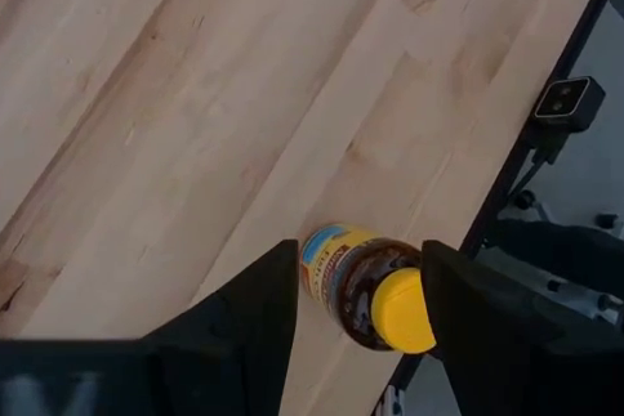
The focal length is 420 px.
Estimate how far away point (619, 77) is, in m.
1.609
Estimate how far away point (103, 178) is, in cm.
30.6
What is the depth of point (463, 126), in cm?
40.4
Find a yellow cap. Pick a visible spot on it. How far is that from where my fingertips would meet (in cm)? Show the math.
Where the fingertips would meet: at (365, 261), depth ≈ 11.0 cm
Yellow cap: at (399, 304), depth ≈ 23.7 cm
Forward = object depth - fingertip depth = 23.7 - 11.0 = 12.7 cm
Right of the fingertips ≈ 3.1 cm
Down from the fingertips ≈ 4.7 cm
Total distance = √(forward² + right² + down²) = √(12.7² + 3.1² + 4.7²) = 13.9 cm
